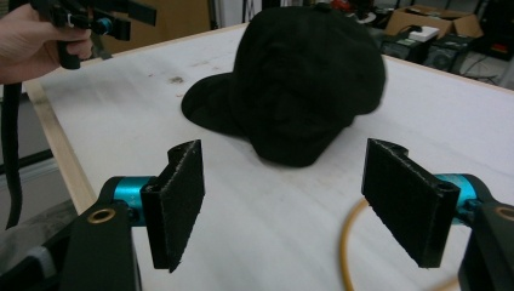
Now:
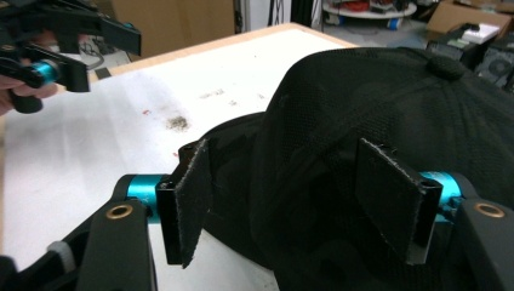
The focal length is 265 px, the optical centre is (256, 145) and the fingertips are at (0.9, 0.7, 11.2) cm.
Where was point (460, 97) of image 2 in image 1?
[328, 18]
